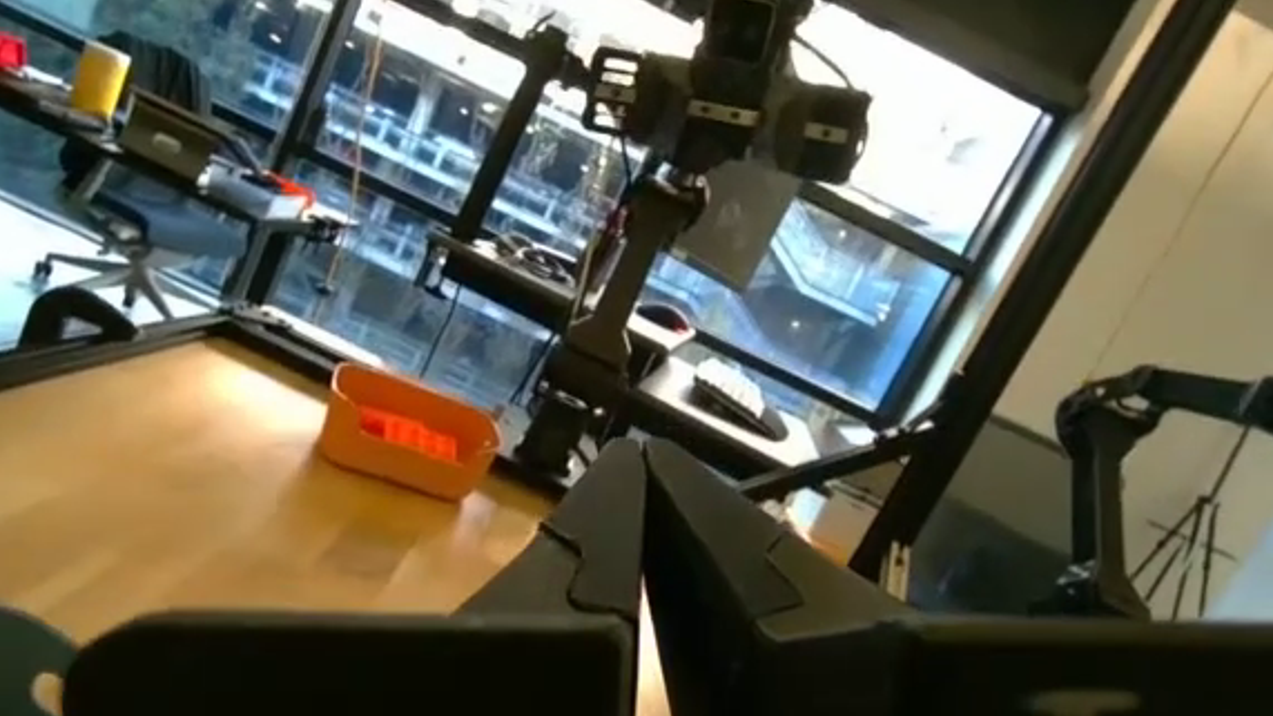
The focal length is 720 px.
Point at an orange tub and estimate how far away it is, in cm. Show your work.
Pixel: (435, 458)
Edge pixels: (328, 407), (491, 460)
Span in the image = sqrt((491 - 328)^2 + (460 - 407)^2) = 171 px
True span: about 14.2 cm
Depth = focal length * true span / span in the image = 720 * 14.2 / 171 = 59.8 cm
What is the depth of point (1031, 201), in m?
3.29
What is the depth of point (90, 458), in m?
0.45
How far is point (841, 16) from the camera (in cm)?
339.5
